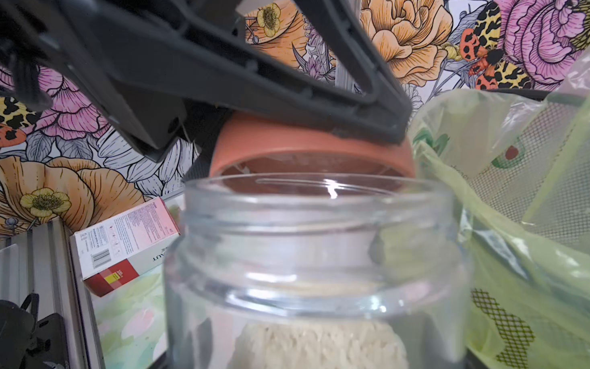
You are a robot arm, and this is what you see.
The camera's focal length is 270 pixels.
### Quick one: the point at [563, 44] or the point at [405, 60], which is farther out from the camera?
Options: the point at [563, 44] | the point at [405, 60]
the point at [405, 60]

### Which lies at the greater depth: the point at [171, 361] or the point at [64, 360]?
Options: the point at [171, 361] | the point at [64, 360]
the point at [64, 360]

### What's the additional depth of the point at [40, 147] compared with the point at [162, 357]?
Options: 76.2 cm | 38.1 cm
38.1 cm

### What is the Euclidean distance between the point at [40, 147] and the point at [405, 60]?
Options: 287.9 cm | 34.7 cm | 142.2 cm | 70.2 cm
70.2 cm

### Can you tell how far the point at [354, 33] is from the camera?
Options: 7.8 cm | 4.3 cm
7.8 cm

